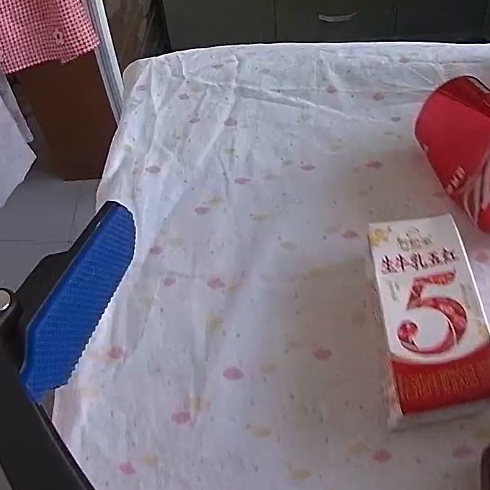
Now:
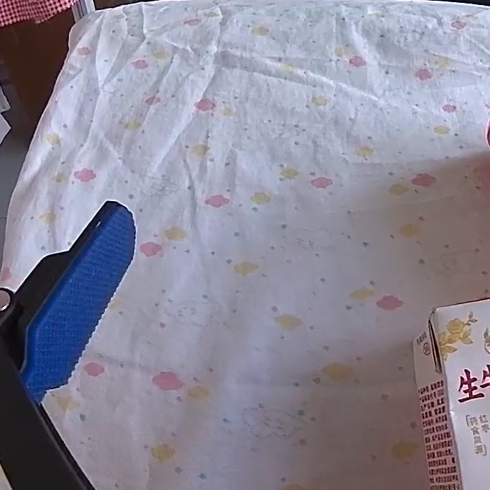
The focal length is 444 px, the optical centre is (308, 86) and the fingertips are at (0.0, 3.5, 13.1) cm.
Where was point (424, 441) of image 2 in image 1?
[372, 313]
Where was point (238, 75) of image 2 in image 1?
[251, 102]
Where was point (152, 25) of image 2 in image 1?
[189, 69]
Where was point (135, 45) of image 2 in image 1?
[178, 83]
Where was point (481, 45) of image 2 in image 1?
[421, 74]
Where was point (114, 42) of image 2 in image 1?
[162, 82]
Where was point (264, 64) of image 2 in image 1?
[268, 94]
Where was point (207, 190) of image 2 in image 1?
[235, 174]
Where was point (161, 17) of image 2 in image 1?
[194, 63]
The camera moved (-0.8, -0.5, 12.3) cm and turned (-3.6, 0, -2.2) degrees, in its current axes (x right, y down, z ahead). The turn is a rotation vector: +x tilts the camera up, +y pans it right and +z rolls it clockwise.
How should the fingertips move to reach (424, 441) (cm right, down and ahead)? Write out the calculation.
Same point in image 1: (372, 313)
Lens distortion: too large to triangulate
Depth by eye ≈ 11.3 cm
Right of the camera ≈ 4.0 cm
Down from the camera ≈ 12.3 cm
From the fingertips = (right, down, depth) - fingertips = (4.0, 12.3, 11.3) - (0.0, 3.5, 13.1) = (4.0, 8.8, -1.8) cm
Between the fingers? no
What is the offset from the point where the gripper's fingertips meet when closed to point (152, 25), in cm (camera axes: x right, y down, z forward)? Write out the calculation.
Same point in image 1: (189, 69)
Lens distortion: too large to triangulate
Depth by eye ≈ 26.5 cm
Right of the camera ≈ -9.8 cm
Down from the camera ≈ -3.8 cm
From the fingertips = (right, down, depth) - fingertips = (-9.8, -3.8, 26.5) - (0.0, 3.5, 13.1) = (-9.8, -7.3, 13.4) cm
Between the fingers? no
